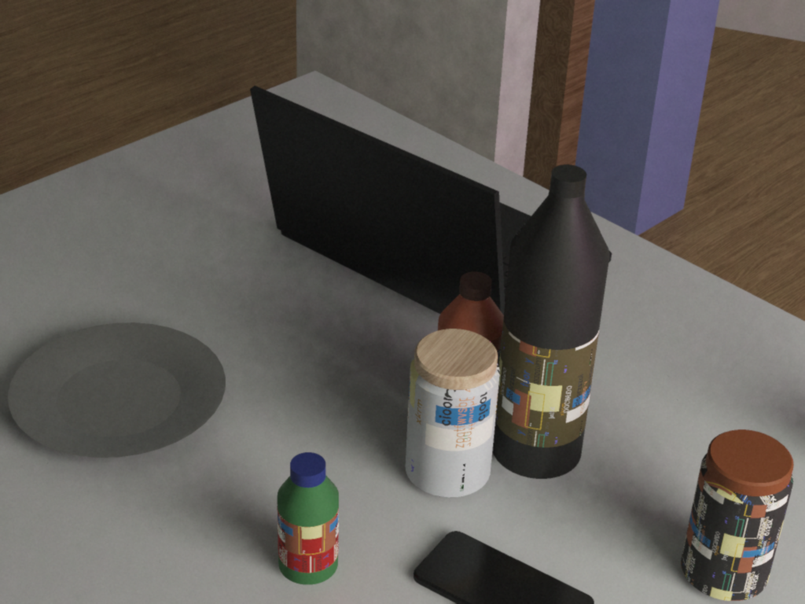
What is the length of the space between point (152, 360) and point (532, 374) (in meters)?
0.42

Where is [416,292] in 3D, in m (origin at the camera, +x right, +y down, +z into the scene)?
(0.015, -0.010, 1.591)

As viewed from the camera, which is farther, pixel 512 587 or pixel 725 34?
pixel 725 34

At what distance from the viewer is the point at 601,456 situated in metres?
1.41

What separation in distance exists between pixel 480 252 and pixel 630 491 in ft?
0.94

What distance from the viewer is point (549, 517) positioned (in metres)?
1.33

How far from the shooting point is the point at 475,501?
134.7 centimetres

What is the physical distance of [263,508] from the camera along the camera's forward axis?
1.33 metres

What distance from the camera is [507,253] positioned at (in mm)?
1669

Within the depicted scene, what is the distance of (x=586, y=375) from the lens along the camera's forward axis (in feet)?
4.33

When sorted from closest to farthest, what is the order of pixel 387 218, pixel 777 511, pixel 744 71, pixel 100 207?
pixel 777 511 → pixel 387 218 → pixel 100 207 → pixel 744 71

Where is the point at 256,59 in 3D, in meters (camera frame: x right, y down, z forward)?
(-0.395, -0.657, 3.905)

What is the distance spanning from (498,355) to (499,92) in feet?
3.99

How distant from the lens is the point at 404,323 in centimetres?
157.1

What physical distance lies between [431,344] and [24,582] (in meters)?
0.41

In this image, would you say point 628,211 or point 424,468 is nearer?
point 424,468

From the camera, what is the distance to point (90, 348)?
149.7cm
